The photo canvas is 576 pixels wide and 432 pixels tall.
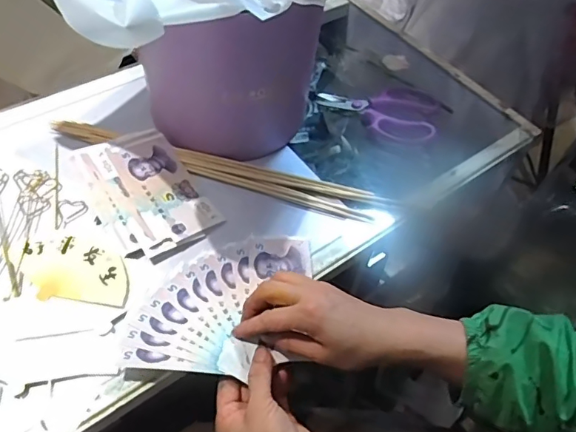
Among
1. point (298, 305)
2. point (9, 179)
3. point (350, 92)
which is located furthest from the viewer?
point (350, 92)

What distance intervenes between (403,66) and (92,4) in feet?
1.59

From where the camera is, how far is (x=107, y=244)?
48.1cm

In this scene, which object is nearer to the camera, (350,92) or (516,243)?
(350,92)

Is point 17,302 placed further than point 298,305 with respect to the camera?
Yes

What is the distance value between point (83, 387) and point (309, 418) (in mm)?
214

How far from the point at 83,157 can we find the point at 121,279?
0.477 feet

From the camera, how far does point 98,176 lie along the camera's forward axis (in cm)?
51.1

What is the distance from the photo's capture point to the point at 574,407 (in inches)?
14.70

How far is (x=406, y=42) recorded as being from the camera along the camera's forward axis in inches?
28.78

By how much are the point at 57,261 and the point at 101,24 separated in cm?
25.2

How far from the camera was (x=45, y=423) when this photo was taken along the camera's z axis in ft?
1.27

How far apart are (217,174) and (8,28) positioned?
517mm

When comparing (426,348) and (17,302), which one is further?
(17,302)

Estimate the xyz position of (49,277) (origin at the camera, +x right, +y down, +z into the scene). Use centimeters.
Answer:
(-22.4, 5.8, 45.6)

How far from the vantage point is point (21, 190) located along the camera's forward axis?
0.52 metres

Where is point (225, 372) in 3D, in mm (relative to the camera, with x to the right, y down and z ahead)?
(-53, 133, 412)

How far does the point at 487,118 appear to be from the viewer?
651mm

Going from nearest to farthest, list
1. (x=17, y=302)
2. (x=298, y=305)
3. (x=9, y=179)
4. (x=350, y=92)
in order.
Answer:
(x=298, y=305), (x=17, y=302), (x=9, y=179), (x=350, y=92)

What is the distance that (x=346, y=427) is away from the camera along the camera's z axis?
0.47 metres

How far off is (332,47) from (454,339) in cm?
52.0

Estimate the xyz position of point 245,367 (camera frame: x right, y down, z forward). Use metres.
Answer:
(-0.037, 0.131, 0.418)

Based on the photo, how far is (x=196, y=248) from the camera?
493mm
